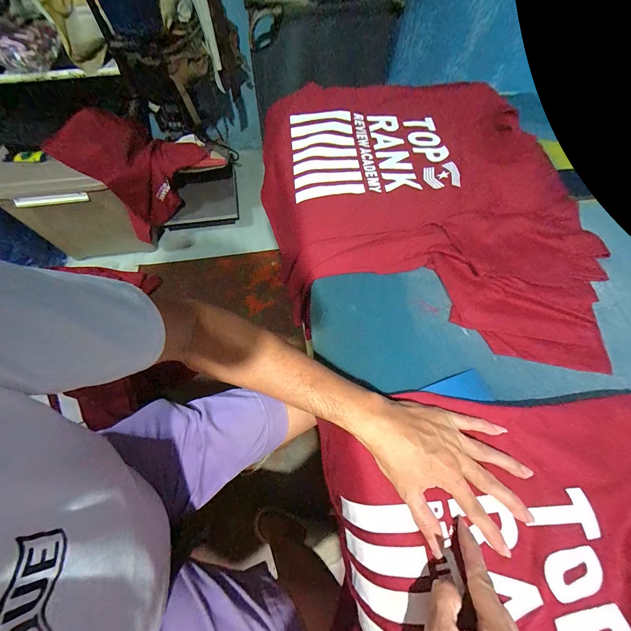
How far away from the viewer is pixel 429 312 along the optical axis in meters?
0.42

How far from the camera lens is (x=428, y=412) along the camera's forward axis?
0.33m

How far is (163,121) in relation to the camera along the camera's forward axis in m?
1.25

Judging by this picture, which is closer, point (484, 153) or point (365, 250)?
point (365, 250)

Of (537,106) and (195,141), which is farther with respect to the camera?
(195,141)

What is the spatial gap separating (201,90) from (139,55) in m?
0.20

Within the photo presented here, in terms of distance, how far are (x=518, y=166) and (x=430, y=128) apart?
0.20 m

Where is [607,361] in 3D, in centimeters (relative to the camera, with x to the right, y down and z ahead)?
(40.5, 6.4, 39.0)

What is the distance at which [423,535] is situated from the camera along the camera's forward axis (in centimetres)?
29.2

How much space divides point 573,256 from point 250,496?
1019mm

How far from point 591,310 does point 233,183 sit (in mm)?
1410

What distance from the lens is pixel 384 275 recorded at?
17.58 inches

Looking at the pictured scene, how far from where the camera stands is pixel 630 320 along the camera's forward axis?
0.42 m

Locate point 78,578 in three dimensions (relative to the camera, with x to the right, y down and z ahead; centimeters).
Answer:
(-17.8, 19.7, 21.1)

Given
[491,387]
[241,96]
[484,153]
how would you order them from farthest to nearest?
[241,96]
[484,153]
[491,387]

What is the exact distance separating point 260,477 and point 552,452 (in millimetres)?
839

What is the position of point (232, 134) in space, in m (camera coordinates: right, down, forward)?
(-0.450, -0.973, 1.513)

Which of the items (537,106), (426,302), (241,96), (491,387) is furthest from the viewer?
(241,96)

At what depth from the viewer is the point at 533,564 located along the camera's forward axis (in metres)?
0.28

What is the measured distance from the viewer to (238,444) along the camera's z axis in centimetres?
49.5

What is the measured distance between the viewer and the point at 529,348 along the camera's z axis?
391mm

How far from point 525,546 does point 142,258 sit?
1.54m

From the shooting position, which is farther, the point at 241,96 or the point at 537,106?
the point at 241,96
